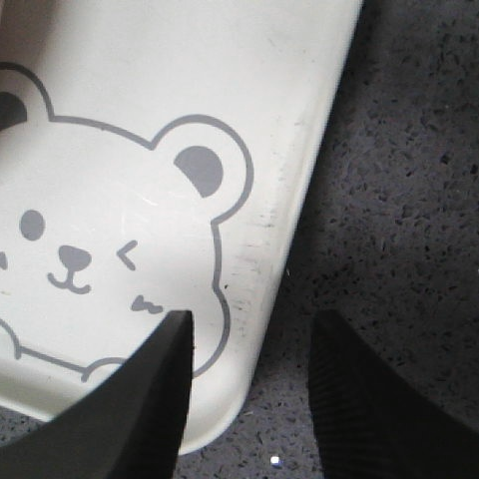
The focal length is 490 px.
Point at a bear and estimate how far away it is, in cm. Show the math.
Location: (78, 224)
Opposite edges: (50, 368), (115, 126)
Size in the image = √((115 − 50)² + (368 − 126)²) = 251 px
True size ≈ 8.9 cm
Depth = focal length × true size / size in the image = 490 × 8.9 / 251 = 17.4 cm
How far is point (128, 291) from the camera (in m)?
0.168
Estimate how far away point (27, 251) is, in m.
0.172
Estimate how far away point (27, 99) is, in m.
0.165
